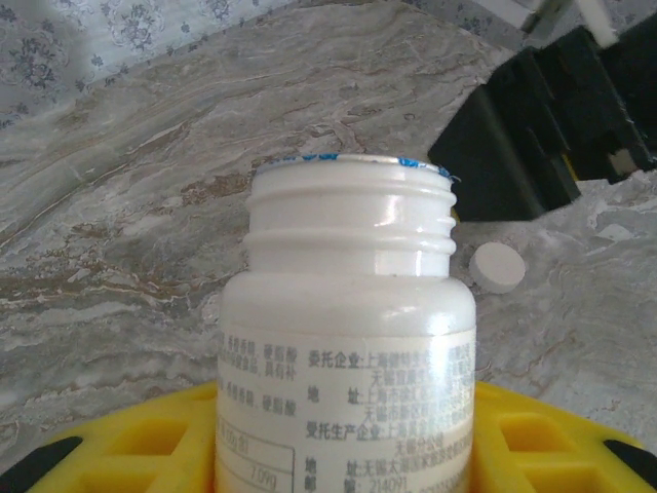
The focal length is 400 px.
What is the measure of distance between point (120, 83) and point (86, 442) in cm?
48.4

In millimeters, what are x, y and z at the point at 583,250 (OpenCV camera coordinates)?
(223, 3, 356)

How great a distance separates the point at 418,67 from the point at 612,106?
0.40m

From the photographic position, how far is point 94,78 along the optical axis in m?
0.45

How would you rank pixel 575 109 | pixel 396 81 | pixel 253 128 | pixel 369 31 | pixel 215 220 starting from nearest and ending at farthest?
pixel 575 109, pixel 215 220, pixel 253 128, pixel 396 81, pixel 369 31

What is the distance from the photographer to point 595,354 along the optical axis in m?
0.30

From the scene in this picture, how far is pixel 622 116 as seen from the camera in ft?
0.49

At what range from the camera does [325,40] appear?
0.53 metres

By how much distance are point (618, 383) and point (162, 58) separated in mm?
560

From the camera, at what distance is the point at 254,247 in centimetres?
6.5

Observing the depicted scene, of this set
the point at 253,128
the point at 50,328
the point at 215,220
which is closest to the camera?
the point at 50,328

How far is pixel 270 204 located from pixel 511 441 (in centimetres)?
5.7

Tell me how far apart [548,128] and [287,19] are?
51.0cm

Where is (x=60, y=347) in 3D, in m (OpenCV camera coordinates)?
(-0.186, 0.068, 0.271)

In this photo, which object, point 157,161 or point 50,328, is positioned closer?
point 50,328

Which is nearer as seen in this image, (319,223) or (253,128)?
(319,223)

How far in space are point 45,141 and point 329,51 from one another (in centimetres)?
33.8

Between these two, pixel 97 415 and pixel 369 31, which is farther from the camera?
pixel 369 31

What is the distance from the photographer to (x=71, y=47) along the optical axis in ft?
1.36

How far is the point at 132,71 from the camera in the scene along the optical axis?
461 mm

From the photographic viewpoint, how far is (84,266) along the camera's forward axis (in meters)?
0.31

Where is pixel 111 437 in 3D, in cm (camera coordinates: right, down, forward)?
(-3.5, 3.0, 6.2)

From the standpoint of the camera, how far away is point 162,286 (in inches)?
11.96
